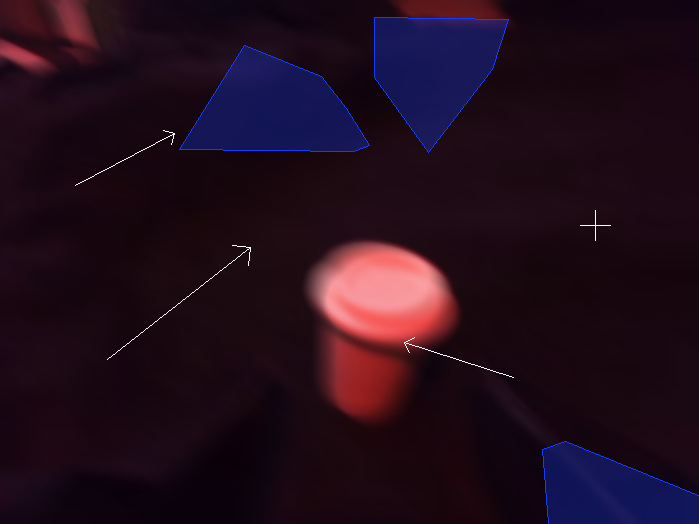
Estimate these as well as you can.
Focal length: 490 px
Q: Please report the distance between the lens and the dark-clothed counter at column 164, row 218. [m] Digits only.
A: 0.196
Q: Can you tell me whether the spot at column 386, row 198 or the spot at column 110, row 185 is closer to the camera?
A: spot at column 110, row 185
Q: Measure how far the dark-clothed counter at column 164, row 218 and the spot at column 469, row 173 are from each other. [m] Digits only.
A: 0.138
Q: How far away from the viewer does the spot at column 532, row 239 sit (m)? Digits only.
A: 0.201
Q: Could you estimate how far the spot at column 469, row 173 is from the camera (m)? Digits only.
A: 0.234
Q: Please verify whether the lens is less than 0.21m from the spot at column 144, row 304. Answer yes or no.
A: Yes
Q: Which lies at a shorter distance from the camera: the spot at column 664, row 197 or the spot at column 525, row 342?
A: spot at column 525, row 342
